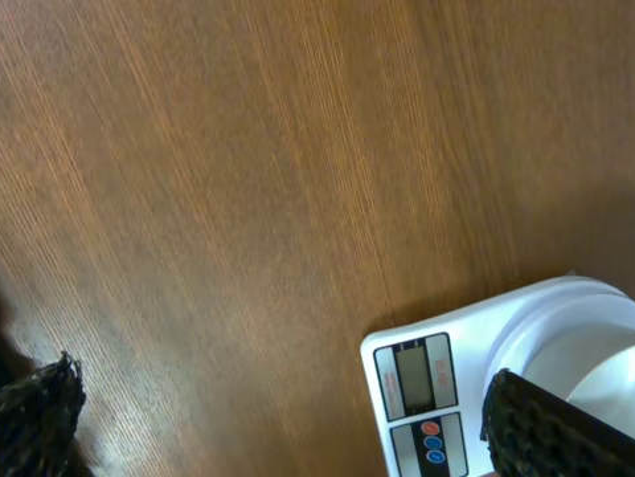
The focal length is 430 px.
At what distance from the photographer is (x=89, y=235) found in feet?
0.84

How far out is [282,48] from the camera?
0.829 ft

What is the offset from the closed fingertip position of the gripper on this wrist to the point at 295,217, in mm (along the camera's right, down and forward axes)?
(-8, -47, 190)

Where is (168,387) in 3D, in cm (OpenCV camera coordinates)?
(-10.6, 10.6, 29.9)

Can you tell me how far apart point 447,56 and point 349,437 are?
29.1cm

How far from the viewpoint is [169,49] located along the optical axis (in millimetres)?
238

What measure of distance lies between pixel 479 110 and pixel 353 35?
0.10m

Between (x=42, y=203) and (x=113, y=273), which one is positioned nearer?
(x=42, y=203)

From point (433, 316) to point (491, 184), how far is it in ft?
0.34

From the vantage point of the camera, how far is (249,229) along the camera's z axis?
279 millimetres

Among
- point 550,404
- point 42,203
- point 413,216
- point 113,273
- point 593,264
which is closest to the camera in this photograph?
point 550,404

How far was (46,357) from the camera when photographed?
272 millimetres

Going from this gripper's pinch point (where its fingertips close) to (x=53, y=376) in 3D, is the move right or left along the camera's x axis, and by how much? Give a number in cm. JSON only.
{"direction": "left", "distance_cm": 4.6}

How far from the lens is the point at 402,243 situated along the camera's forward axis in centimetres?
30.8

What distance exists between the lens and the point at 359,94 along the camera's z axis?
0.27 meters

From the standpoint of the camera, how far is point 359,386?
33.6cm

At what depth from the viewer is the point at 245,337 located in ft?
0.99

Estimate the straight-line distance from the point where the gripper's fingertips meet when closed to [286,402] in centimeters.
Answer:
24.8

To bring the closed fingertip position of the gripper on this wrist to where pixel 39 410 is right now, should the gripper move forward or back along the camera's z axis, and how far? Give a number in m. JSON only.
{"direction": "back", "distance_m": 0.019}

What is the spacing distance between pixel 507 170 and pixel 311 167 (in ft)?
0.46

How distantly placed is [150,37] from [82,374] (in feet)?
0.72

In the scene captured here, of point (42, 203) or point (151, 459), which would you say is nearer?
point (42, 203)

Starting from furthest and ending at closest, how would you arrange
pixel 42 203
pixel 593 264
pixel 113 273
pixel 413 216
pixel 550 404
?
1. pixel 593 264
2. pixel 413 216
3. pixel 113 273
4. pixel 42 203
5. pixel 550 404

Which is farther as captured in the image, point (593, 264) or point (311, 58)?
point (593, 264)

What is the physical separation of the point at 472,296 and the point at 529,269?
1.94 inches

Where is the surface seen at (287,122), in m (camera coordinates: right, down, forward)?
(-0.019, -0.072, 0.266)

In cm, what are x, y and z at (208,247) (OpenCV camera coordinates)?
(-7.2, 0.6, 27.7)
